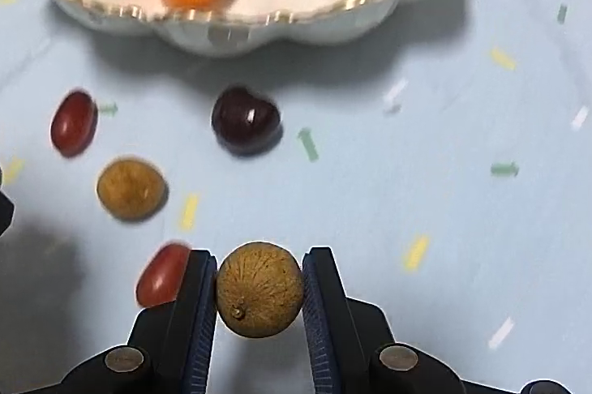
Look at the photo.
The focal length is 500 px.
**Question:** Farther one, the brown round fruit near [257, 283] or the dark round fruit near [248, 122]?
**Answer:** the dark round fruit

**Question:** How wide is the dark round fruit near [248, 122] from the gripper's point of view?
**Answer:** 1.2in

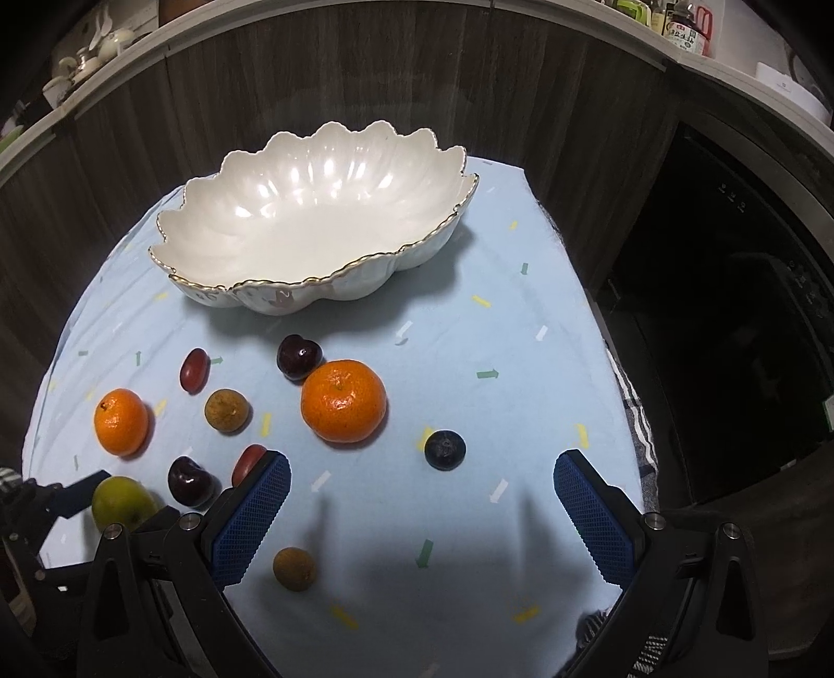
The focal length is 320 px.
**Question:** Farther one, the white bowl near [296, 222] or the blueberry near [444, 446]?
**Answer:** the white bowl

**Question:** How wide is the blueberry near [444, 446] from the gripper's point of view?
**Answer:** 0.9in

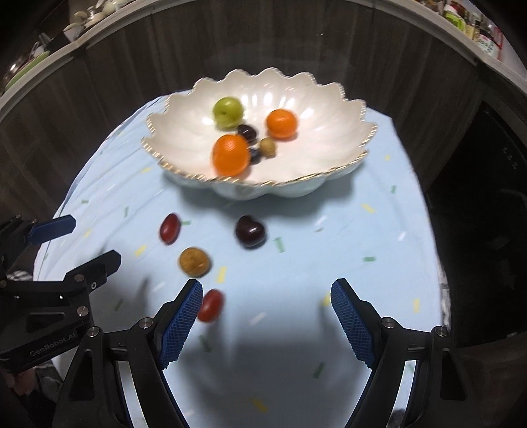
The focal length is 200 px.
**Question:** Farther one, the dark round fruit near [246, 131] or the dark cherry near [249, 232]?
**Answer:** the dark round fruit

**Question:** How wide is the dark cherry near [249, 232] from the gripper's point of view?
**Answer:** 1.2in

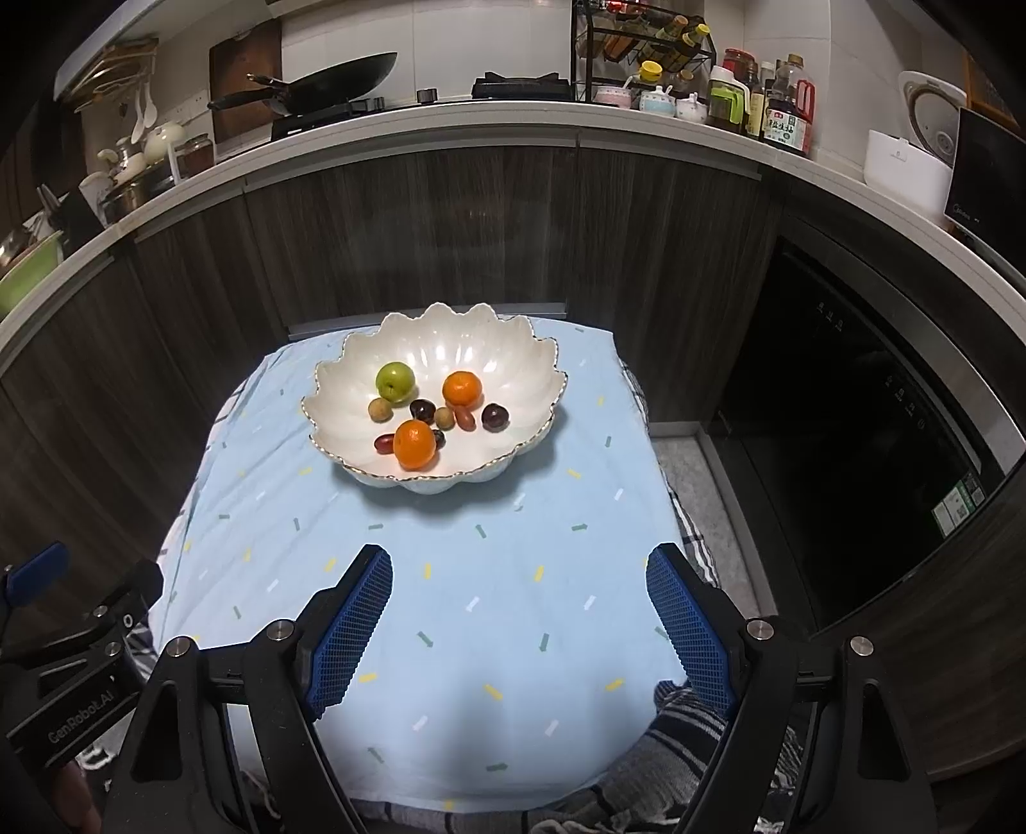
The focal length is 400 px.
**Question:** Farther one, the white scalloped bowl near [440, 342] or the light blue cloth near [511, 667]?
**Answer:** the white scalloped bowl

**Question:** How wide is the green apple near [393, 380] from the gripper's point of view?
**Answer:** 1.9in

